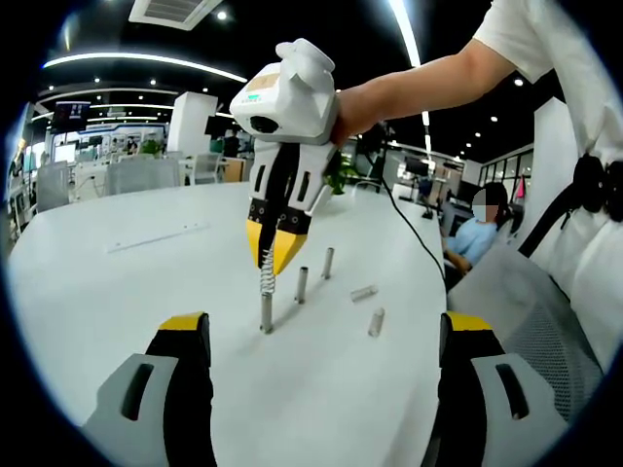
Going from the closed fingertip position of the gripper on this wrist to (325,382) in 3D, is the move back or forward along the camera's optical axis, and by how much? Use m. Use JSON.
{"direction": "forward", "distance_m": 0.051}

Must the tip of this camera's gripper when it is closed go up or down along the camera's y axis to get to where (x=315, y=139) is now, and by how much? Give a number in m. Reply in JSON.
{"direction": "up", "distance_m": 0.128}

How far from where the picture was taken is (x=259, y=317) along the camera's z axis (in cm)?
24.2

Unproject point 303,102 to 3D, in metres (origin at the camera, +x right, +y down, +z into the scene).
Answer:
(-0.012, -0.086, 0.122)

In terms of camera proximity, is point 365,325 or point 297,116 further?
point 365,325

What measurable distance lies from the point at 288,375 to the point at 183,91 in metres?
6.482

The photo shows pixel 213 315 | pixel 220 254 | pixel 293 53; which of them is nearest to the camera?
pixel 293 53

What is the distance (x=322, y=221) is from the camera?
70.4cm

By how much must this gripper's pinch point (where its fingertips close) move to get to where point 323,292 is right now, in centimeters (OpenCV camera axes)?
(0.0, 4.6, 20.8)

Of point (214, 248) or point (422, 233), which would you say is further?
point (422, 233)

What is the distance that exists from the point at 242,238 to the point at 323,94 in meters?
0.397

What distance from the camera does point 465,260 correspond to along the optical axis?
2.882 feet

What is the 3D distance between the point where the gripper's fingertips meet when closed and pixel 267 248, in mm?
104

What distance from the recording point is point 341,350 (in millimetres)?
212

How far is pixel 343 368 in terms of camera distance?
0.187m

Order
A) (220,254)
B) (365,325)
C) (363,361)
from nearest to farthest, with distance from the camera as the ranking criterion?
1. (363,361)
2. (365,325)
3. (220,254)

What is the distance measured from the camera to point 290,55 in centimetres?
10.2

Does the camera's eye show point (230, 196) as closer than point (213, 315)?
No

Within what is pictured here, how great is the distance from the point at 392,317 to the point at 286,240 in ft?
0.708

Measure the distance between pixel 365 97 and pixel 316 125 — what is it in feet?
0.268

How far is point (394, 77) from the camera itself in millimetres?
173

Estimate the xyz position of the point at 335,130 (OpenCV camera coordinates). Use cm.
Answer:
(1.3, -9.2, 18.1)

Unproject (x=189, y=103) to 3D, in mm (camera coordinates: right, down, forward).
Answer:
(-3555, -3350, 3966)

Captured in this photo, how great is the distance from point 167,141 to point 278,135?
6455mm

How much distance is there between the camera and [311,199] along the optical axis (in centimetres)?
16.9

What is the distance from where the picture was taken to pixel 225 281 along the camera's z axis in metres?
0.295

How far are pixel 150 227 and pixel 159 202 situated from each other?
259mm
